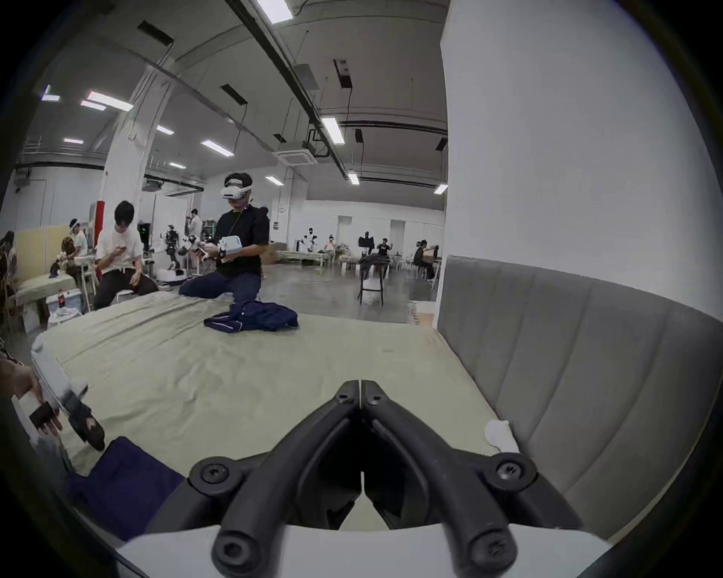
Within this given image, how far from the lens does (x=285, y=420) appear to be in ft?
1.28

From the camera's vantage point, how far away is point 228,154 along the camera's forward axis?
15.136 feet

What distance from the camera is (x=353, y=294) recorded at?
392.8cm

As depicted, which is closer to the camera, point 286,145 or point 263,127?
point 286,145

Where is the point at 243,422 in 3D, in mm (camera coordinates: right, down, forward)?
(-252, 283, 356)

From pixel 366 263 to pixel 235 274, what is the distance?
203.2cm

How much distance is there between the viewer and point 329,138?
470.3 cm

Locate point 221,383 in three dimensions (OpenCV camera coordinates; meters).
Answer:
(-0.375, 0.250, 0.459)

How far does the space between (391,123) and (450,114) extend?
3.48m

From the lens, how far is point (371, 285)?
3281 millimetres

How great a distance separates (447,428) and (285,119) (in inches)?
338.04

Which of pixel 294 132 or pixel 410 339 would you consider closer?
pixel 410 339

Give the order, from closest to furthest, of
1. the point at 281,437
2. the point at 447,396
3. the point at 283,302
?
1. the point at 281,437
2. the point at 447,396
3. the point at 283,302

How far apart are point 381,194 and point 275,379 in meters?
9.12

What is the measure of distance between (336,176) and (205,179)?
7767 mm

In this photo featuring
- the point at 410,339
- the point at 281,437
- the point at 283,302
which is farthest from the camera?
the point at 283,302

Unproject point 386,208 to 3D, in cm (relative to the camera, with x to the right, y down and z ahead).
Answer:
(102.7, -339.7, 854.2)

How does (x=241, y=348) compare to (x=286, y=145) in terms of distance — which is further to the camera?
(x=286, y=145)

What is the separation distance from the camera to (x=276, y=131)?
6361 millimetres

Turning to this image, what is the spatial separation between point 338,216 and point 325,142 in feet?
12.95

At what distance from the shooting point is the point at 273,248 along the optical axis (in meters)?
7.75

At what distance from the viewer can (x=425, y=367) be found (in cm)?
67.9
